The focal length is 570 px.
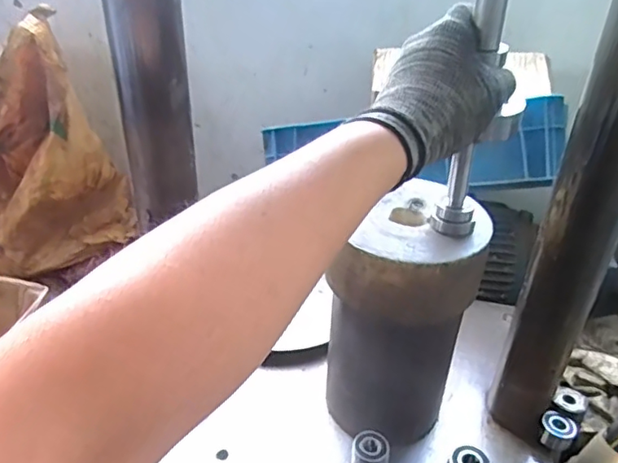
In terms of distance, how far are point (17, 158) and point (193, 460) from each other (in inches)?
32.00

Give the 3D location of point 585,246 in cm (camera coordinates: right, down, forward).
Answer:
(24.5, 1.4, 50.4)

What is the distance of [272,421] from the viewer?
648 millimetres

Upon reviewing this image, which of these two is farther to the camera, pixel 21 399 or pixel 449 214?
pixel 449 214

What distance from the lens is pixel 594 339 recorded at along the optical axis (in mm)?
950

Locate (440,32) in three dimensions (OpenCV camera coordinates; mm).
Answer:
(93, -142, 406)

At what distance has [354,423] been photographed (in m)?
0.609

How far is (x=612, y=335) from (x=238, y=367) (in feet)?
2.824

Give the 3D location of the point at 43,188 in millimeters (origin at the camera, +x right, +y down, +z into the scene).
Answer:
(-509, -82, 1081)

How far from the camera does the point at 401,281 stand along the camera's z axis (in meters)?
0.471

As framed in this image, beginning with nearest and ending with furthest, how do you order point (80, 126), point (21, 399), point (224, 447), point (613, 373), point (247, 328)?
point (21, 399) < point (247, 328) < point (224, 447) < point (613, 373) < point (80, 126)

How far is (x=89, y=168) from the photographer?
1144mm

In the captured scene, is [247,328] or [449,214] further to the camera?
[449,214]

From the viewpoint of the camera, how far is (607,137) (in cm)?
45.1

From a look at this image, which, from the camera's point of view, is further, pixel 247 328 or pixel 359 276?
pixel 359 276

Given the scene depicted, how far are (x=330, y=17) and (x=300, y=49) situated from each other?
0.276 feet

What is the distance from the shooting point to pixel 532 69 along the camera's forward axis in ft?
2.767

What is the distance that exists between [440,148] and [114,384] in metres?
0.256

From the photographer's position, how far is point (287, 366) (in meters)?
0.696

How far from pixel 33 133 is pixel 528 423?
100.5 cm

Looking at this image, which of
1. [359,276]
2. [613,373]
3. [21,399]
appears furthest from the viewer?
[613,373]

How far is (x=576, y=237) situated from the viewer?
1.651 feet

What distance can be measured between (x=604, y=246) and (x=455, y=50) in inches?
9.22
